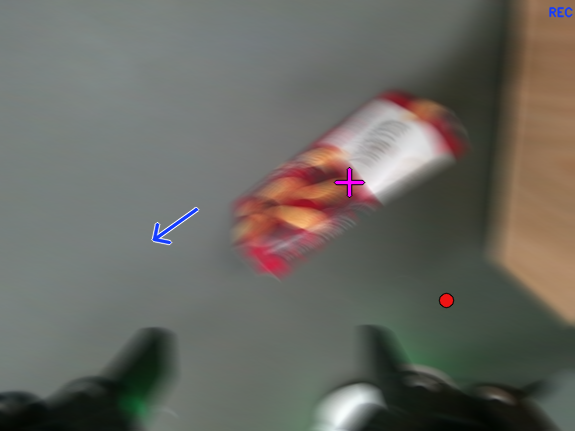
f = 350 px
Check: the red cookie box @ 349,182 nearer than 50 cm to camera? yes
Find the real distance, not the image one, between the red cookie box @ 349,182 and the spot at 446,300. approximately 30.3 cm
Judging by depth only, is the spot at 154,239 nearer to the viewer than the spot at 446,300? yes
